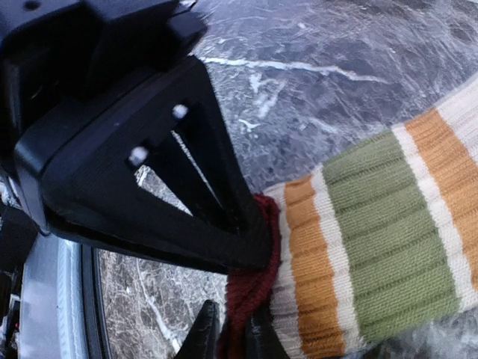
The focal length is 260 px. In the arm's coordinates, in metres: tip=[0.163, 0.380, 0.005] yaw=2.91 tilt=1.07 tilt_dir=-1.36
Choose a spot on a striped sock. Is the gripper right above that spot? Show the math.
Striped sock: pixel (379, 227)
Going straight down, the gripper lands at: (246, 309)
Gap right in the image ≈ 0.059 m
Gap up in the image ≈ 0.023 m
Image right, in the arm's axes = (cos(yaw), sin(yaw)) = (cos(2.91), sin(2.91)) = (-0.973, 0.230)
Image up, in the arm's axes = (-sin(yaw), cos(yaw)) = (-0.230, -0.973)
Move = gap right × image right + gap up × image up = 0.059 × (-0.973, 0.230) + 0.023 × (-0.230, -0.973) = (-0.063, -0.009) m
Target = tip + move = (0.163, 0.380) + (-0.063, -0.009) = (0.100, 0.371) m
Length of the move = √((-0.063)² + (-0.009)²) = 0.064 m
Lined up (within 0.02 m)? 0.064 ≥ 0.02, so no
